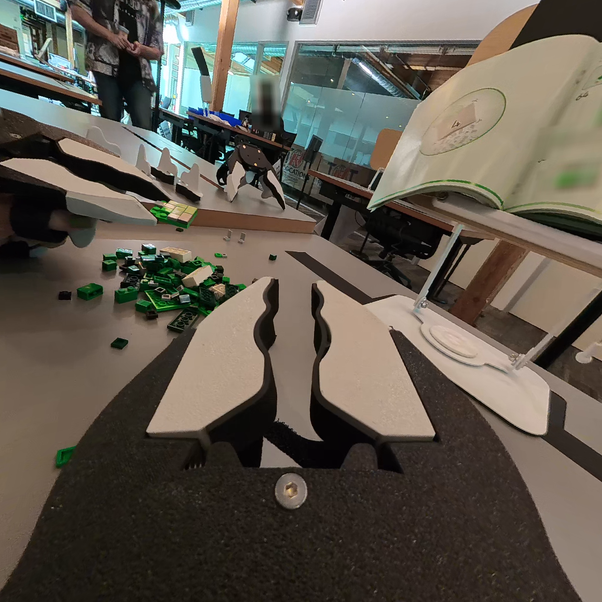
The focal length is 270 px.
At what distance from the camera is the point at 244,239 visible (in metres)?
0.483

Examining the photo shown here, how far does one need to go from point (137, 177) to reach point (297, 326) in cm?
20.1

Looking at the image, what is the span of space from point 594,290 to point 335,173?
12.313ft

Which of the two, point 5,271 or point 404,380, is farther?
point 5,271

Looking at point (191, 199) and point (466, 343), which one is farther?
point (191, 199)

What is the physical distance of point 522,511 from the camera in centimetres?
5.1

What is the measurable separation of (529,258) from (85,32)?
4.666 meters

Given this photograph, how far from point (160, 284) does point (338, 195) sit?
1914 mm

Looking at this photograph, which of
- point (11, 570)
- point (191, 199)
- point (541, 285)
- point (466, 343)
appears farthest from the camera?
point (541, 285)

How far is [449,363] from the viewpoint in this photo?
12.83 inches

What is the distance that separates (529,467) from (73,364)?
35.3cm

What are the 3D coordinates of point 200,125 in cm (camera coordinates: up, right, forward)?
(206.0, -118.3, 315.9)

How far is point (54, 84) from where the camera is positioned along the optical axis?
1.811 metres

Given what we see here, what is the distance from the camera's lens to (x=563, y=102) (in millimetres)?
275

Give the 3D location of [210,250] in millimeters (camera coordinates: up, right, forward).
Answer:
(76, -134, 398)

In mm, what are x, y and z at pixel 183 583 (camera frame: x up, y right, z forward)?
(-41, -17, 39)

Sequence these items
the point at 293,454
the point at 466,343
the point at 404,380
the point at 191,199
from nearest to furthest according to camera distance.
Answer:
the point at 404,380
the point at 293,454
the point at 466,343
the point at 191,199

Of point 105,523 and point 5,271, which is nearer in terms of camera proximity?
point 105,523

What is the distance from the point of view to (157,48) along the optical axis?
2.557 meters

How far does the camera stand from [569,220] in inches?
10.07

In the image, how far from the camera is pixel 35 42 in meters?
4.031

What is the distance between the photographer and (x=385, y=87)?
3.917 meters

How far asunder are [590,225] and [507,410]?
0.187 metres
